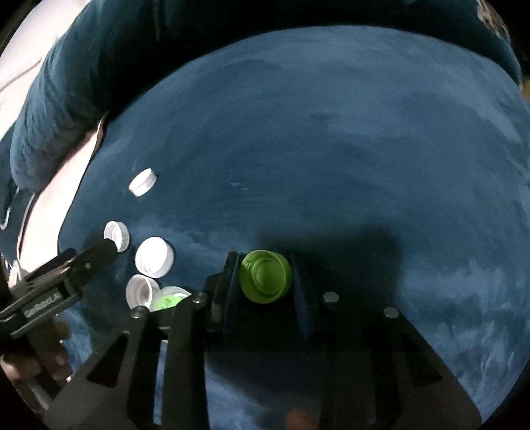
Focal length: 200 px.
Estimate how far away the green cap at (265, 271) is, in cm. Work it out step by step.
Actual size ≈ 3.0 cm
Opposite edges: (264, 304), (266, 250)
Apparent size = √((266 − 264)² + (304 − 250)²) = 54 px
Distance = focal length × actual size ÷ apparent size = 200 × 3.0 ÷ 54 = 11.1 cm
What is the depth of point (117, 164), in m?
0.217
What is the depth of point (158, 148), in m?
0.194
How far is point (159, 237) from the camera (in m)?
0.136
